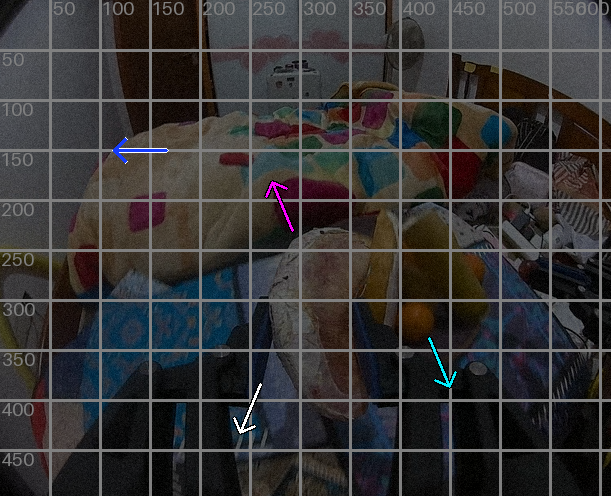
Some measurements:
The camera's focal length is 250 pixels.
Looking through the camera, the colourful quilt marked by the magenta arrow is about 0.424 metres away.
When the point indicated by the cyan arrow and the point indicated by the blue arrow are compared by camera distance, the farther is the point indicated by the blue arrow.
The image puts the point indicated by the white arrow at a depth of 0.150 metres.
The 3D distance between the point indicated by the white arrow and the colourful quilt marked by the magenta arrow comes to 0.375 metres.
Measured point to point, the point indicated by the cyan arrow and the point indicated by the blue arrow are 0.842 metres apart.
